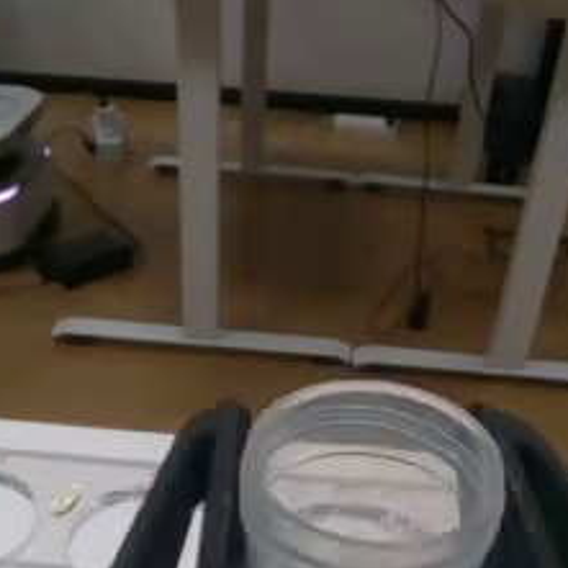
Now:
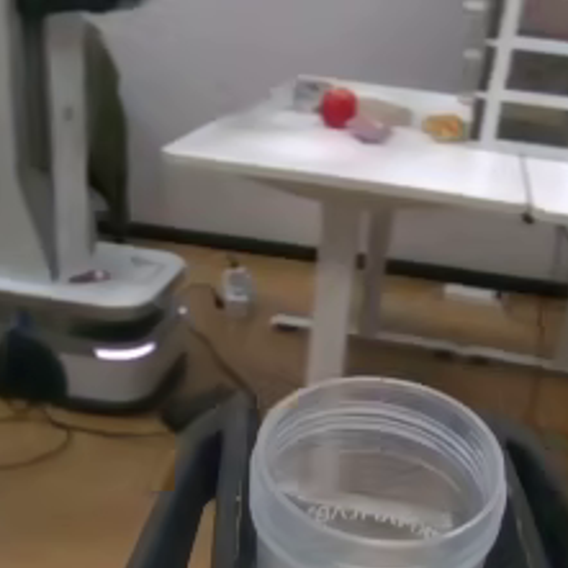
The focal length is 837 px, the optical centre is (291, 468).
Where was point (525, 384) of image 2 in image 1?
[419, 205]
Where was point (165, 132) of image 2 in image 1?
out of view
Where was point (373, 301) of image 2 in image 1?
[256, 136]
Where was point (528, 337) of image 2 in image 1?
[417, 161]
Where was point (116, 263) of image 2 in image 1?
out of view
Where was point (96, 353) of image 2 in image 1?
out of view
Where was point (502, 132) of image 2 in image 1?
out of view
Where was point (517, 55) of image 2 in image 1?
out of view
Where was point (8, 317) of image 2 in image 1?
out of view
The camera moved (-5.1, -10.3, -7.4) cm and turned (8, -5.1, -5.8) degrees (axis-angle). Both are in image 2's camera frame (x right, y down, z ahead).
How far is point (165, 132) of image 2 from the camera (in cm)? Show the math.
Same point in image 1: out of view, so can't triangulate
Depth by eye: about 304.9 cm
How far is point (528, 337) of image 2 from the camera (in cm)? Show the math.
Same point in image 1: (417, 161)
Lens distortion: small
Corrected for the turn = (417, 161) rotated by (-8, 5.1, 5.8) degrees = (512, 301)
Parallax in y = 301 - 337 = -36 px
Pixels from centre = 301 - 468 = -167 px
Depth = (focal length * move down - pixels from centre * move ahead) / parallax = (837 * (-10.3) - (-167) * (-7.4)) / (-36) = (-8621.1 - 1235.8) / (-36) = -9856.9 / (-36) = 273.8 cm
